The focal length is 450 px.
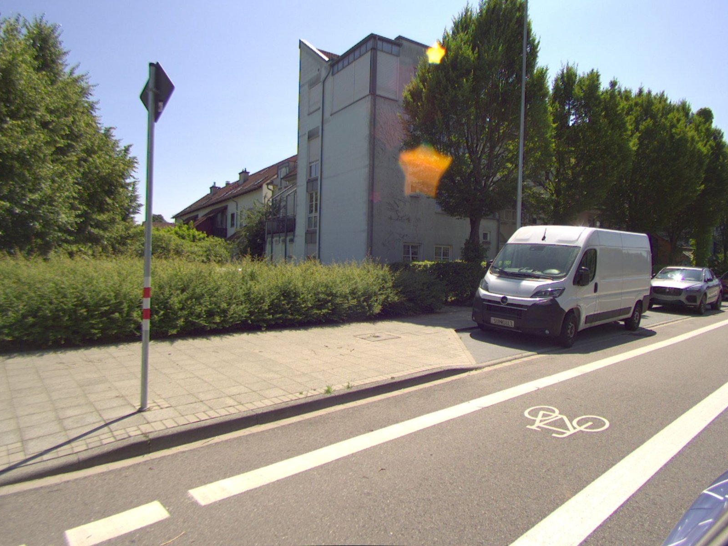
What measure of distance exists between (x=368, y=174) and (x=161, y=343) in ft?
47.2

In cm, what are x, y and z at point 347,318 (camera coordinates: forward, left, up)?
(1048, 39, -101)

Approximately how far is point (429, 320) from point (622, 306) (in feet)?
15.1

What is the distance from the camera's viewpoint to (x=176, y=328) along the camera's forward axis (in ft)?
25.4

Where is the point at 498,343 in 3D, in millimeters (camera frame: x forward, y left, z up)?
(8676, -2567, -1292)

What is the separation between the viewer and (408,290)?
11.8 m

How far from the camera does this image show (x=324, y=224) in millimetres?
23415

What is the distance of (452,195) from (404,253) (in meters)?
6.11

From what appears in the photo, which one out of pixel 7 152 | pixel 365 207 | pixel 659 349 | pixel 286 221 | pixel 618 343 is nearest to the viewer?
pixel 659 349

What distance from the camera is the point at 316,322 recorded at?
9783mm

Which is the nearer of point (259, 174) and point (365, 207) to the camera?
point (365, 207)

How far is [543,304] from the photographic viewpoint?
8737mm

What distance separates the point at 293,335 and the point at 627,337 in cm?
737

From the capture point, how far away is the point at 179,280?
27.0ft

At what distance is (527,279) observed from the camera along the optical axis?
928 cm

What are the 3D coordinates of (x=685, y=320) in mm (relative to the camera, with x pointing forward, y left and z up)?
(13954, -9763, -1373)

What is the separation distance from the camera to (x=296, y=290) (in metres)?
9.49

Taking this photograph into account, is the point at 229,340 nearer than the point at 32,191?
Yes

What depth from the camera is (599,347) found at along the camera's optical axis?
8933mm

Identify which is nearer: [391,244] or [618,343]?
[618,343]

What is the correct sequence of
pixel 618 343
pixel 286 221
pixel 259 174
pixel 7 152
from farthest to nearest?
pixel 259 174, pixel 286 221, pixel 7 152, pixel 618 343

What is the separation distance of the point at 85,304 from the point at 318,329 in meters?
4.03

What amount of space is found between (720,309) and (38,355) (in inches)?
843
